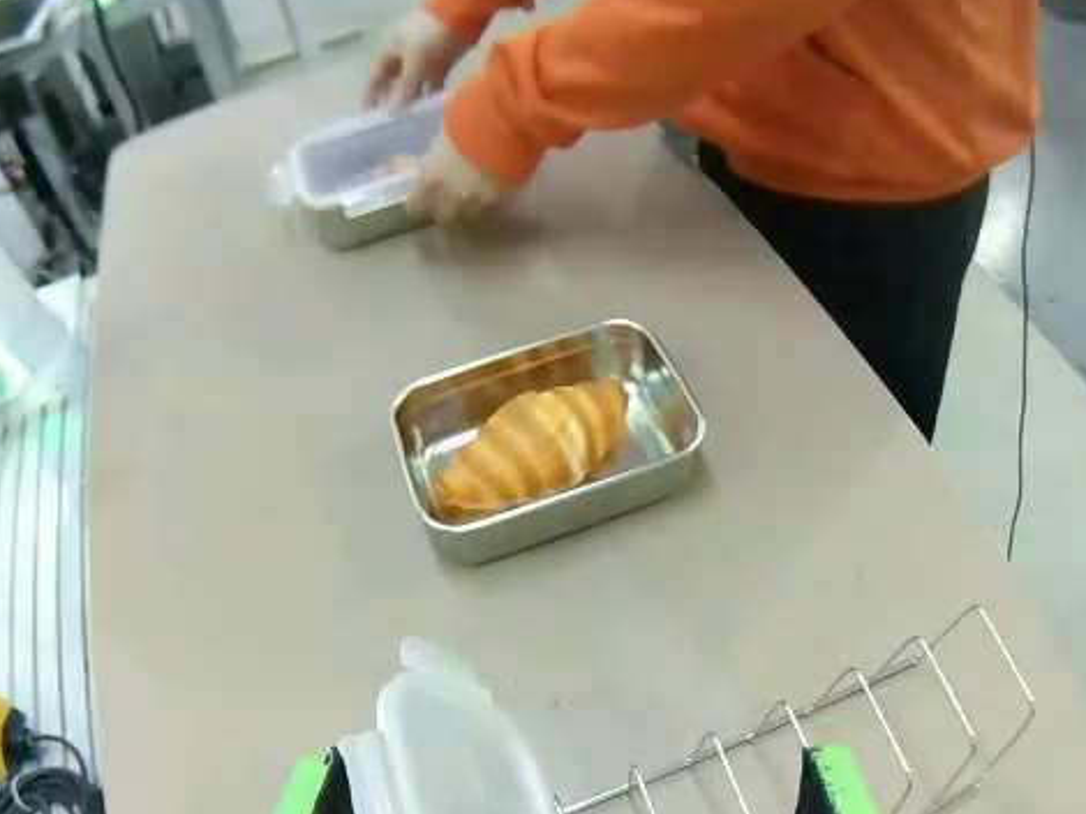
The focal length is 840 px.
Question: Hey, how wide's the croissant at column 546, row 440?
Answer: Side to side, the width of the croissant at column 546, row 440 is about 0.063 metres.

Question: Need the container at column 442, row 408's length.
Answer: Based on the photo, the length of the container at column 442, row 408 is estimated at 0.195 metres.

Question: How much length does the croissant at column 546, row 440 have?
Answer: Along its longest axis, the croissant at column 546, row 440 measures 0.128 metres.

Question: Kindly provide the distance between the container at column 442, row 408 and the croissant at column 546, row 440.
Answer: Going straight from the container at column 442, row 408 to the croissant at column 546, row 440 covers 0.098 metres.

